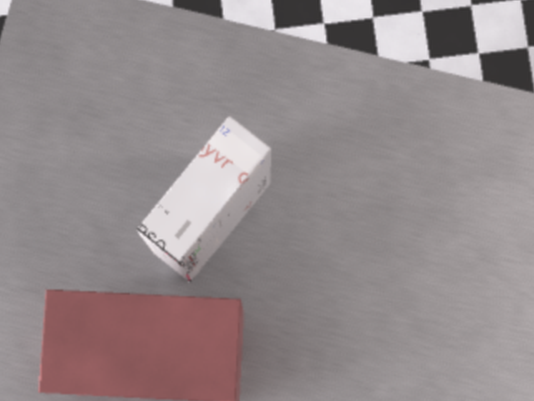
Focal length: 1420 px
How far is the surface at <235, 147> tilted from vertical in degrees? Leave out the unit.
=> 90
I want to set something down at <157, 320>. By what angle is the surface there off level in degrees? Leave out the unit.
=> 0
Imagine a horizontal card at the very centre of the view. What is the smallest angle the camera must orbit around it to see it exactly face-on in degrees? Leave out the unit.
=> 8
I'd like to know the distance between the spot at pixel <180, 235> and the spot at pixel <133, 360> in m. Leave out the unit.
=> 0.08
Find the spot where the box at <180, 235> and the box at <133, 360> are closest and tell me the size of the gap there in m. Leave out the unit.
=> 0.02
